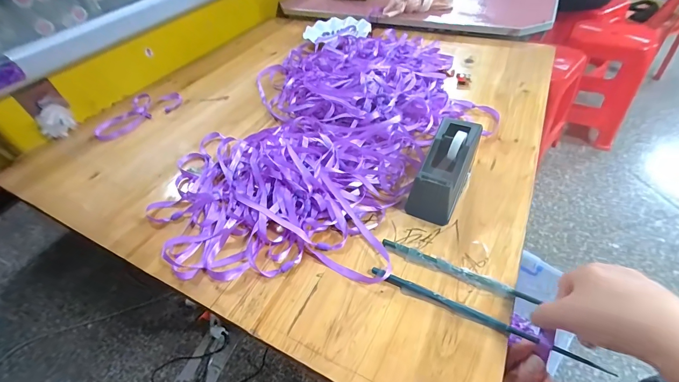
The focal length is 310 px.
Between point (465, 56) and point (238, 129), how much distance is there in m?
0.553

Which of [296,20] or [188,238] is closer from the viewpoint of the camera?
[188,238]

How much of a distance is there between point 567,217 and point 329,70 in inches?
45.84

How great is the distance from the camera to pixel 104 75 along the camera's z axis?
65.7cm

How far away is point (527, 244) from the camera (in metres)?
1.183

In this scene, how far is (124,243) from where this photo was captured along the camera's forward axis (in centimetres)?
43.9

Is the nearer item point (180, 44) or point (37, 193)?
point (37, 193)

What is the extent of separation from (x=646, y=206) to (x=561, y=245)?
426 mm

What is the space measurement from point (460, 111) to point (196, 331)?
1.052 m

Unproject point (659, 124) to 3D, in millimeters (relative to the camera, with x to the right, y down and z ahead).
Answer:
(1619, -338, 1582)

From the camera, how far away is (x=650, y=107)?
5.351 ft

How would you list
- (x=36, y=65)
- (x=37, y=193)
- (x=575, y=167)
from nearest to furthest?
1. (x=37, y=193)
2. (x=36, y=65)
3. (x=575, y=167)

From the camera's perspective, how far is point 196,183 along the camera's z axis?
49.3 centimetres

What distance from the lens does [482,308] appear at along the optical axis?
1.104 feet

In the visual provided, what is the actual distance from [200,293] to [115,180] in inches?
11.71

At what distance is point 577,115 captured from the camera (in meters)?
1.582

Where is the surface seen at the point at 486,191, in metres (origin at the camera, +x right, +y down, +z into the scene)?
(0.211, 0.001, 0.449)

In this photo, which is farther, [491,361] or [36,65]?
[36,65]

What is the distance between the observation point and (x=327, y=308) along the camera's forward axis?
348 mm

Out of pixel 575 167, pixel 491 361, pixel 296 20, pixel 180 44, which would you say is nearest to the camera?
pixel 491 361

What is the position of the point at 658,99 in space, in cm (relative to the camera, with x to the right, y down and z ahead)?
(166.5, -47.9, 163.5)

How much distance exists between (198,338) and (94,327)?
0.386m

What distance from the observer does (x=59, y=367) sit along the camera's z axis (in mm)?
1018
